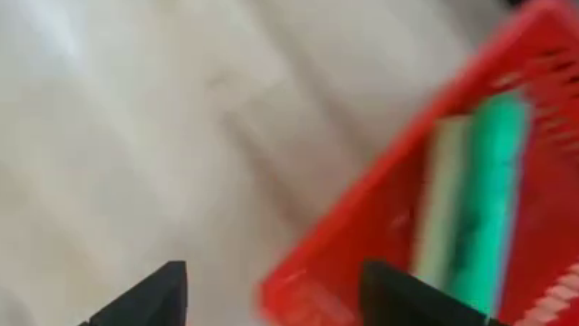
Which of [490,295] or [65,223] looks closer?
[490,295]

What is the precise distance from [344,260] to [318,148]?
5.3 centimetres

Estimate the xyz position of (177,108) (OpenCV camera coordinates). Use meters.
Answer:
(-0.053, -0.026, 0.220)

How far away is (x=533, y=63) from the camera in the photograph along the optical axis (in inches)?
7.68

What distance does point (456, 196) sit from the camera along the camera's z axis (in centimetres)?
20.0

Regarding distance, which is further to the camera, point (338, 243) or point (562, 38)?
point (338, 243)

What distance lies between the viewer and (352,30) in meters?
0.225

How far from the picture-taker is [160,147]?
219 millimetres

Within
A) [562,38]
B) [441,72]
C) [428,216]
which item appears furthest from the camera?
[441,72]

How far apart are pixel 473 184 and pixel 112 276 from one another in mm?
164

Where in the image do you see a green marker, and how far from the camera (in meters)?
[471, 213], 0.195 meters

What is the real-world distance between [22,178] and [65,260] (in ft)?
0.149

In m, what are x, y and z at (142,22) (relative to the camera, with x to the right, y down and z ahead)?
(-0.070, -0.067, 0.223)

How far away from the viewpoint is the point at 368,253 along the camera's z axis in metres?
0.218

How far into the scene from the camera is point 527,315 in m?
0.214

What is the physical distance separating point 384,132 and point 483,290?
0.079 m

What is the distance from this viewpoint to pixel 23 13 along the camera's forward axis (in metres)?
0.221

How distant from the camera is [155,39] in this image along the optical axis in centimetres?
22.2
